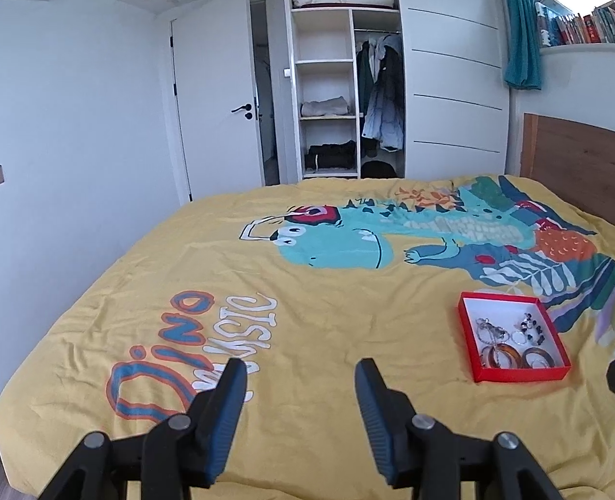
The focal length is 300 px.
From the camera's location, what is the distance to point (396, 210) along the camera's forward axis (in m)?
1.08

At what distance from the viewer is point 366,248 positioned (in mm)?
821

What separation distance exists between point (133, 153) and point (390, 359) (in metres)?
2.15

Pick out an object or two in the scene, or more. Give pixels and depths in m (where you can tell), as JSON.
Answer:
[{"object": "wooden headboard", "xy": [607, 173]}, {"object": "yellow bedspread", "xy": [329, 329], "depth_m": 0.537}, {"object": "white door", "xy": [218, 100], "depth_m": 1.956}, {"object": "open wardrobe", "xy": [343, 82], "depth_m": 1.968}, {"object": "shallow red box", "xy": [521, 373], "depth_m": 0.365}]

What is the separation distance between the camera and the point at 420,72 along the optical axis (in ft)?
4.79

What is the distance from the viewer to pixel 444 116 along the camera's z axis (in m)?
1.57

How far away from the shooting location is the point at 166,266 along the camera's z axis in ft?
2.59

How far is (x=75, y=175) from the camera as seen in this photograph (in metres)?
1.29

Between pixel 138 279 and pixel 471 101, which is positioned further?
pixel 471 101

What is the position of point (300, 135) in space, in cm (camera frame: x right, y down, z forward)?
(-4.0, -70.2, 172.4)

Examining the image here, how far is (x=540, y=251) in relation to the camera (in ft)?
2.43

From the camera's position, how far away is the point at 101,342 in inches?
19.86

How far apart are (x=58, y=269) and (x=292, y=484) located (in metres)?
1.60

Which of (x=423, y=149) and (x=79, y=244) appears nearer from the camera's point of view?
(x=79, y=244)

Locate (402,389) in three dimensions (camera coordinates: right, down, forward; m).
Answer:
(0.146, 0.206, 0.397)

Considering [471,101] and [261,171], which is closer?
[471,101]

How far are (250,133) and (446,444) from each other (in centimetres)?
213.8

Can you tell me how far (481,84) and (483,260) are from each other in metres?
1.44
